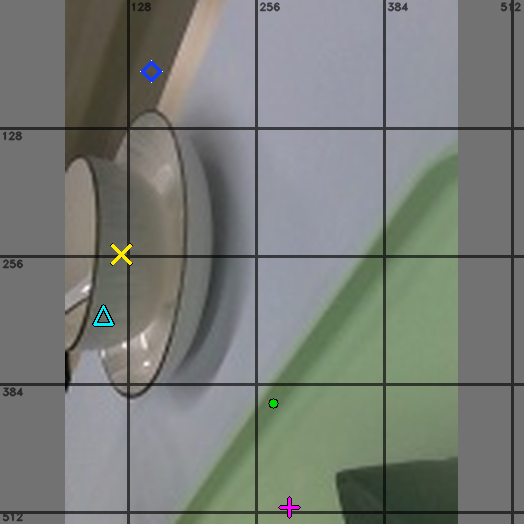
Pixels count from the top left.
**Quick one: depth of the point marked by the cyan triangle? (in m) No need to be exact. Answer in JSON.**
{"answer_m": 0.36}

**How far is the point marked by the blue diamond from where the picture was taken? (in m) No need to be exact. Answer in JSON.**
{"answer_m": 1.65}

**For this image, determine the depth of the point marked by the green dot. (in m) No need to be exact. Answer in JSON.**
{"answer_m": 0.30}

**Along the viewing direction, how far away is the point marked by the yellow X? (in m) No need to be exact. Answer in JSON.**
{"answer_m": 0.36}

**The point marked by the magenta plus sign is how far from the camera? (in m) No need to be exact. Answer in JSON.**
{"answer_m": 0.30}

